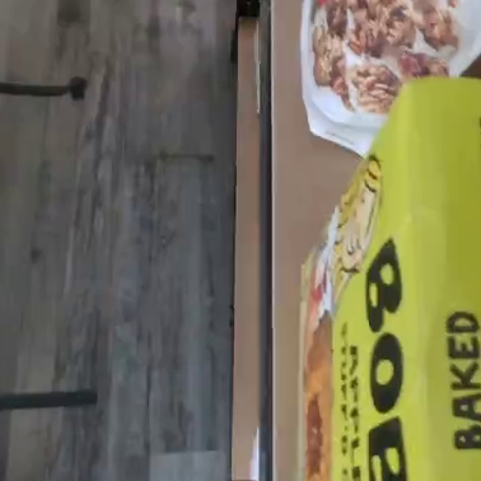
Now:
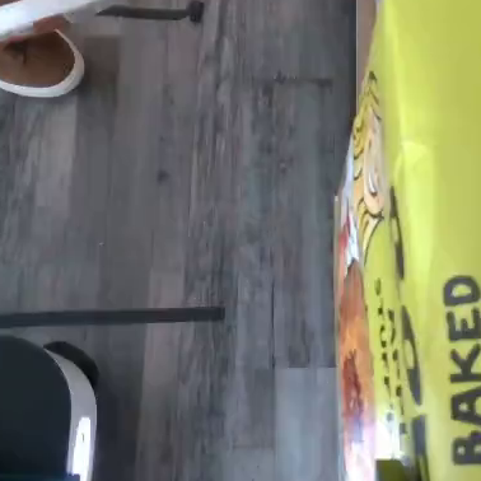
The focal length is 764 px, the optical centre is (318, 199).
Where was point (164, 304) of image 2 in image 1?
[32, 389]
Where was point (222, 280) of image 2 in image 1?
[95, 362]
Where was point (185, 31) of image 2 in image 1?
[64, 107]
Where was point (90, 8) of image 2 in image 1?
out of view
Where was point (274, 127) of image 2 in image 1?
[155, 203]
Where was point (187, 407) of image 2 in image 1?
out of view
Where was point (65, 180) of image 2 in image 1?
out of view
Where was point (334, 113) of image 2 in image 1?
[216, 189]
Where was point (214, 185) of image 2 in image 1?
[90, 262]
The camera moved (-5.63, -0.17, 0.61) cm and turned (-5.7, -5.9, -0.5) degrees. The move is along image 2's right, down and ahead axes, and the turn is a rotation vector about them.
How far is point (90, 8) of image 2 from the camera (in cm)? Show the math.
Match in image 1: out of view, so can't triangulate
Depth ≈ 101.6 cm
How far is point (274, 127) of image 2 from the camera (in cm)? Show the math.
Match in image 1: (155, 203)
Lens distortion: small
Without the rotation = (155, 203) rotated by (5.7, 5.9, 0.5) degrees = (236, 126)
Shift in x = 236 - 274 = -38 px
Pixels from centre = 236 - 318 = -82 px
Depth = (focal length * move right - pixels from centre * move ahead) / shift = (764 * (-5.63) - (-82) * 0.61) / (-38) = (-4301.32 - (-50.02)) / (-38) = -4251.3 / (-38) = 111.9 cm
